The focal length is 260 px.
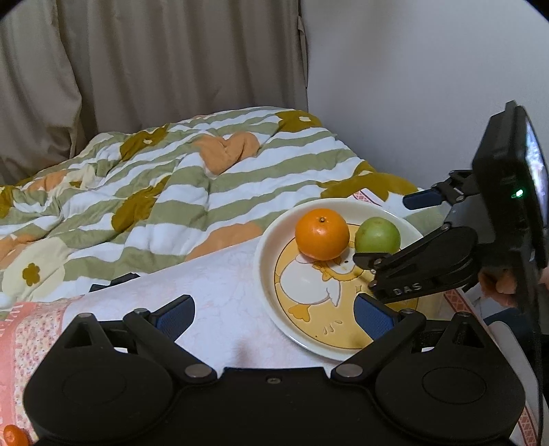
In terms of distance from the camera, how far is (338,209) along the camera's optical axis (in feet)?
1.027

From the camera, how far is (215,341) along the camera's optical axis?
22.9 centimetres

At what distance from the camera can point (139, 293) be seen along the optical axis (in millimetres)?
264

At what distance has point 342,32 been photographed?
2.402ft

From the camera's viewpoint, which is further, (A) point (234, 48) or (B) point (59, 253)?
(A) point (234, 48)

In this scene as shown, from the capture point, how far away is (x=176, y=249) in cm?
52.9

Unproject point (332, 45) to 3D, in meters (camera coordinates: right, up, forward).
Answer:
(0.244, 0.810, 0.819)

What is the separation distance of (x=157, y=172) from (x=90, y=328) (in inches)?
30.22

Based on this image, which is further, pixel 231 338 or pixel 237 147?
pixel 237 147

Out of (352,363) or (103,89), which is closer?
(352,363)

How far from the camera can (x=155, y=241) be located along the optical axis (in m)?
0.511

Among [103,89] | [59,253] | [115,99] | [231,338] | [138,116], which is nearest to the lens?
[231,338]

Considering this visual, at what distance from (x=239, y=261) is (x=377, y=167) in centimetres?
82.7

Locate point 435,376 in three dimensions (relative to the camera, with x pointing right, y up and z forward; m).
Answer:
(0.043, -0.036, 0.051)

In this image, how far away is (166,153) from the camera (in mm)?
825

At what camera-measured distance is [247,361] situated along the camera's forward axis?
0.707 ft

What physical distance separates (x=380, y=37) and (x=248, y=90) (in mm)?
788

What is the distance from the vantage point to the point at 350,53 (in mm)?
757

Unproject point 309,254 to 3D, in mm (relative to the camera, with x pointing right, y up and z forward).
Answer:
(38, -15, 269)

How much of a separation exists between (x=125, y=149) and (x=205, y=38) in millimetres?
636

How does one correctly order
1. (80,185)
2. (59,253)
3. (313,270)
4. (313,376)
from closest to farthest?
(313,376) → (313,270) → (59,253) → (80,185)

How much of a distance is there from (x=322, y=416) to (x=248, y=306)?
21.4cm

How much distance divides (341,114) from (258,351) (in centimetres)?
105.1
